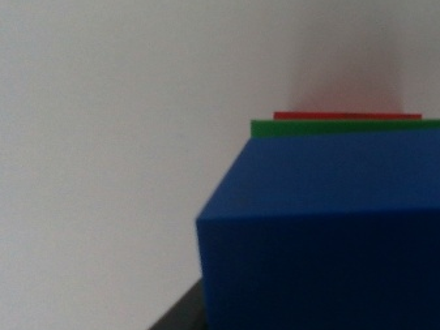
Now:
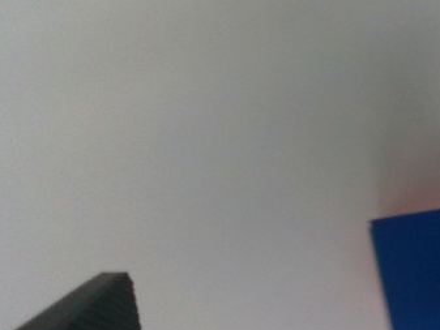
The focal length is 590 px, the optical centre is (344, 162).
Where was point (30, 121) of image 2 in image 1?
out of view
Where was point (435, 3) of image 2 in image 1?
out of view
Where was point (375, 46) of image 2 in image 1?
out of view
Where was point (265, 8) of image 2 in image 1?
out of view
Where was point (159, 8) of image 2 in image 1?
out of view
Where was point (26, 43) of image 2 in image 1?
out of view
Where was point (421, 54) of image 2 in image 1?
out of view
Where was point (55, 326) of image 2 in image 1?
on the gripper
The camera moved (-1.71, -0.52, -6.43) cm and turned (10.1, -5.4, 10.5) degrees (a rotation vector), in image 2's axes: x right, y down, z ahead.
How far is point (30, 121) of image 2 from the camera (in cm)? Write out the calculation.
Match in image 1: out of view, so can't triangulate
Estimated depth ≈ 32.2 cm
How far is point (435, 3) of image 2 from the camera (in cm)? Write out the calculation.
Match in image 1: out of view, so can't triangulate
Estimated depth ≈ 31.1 cm
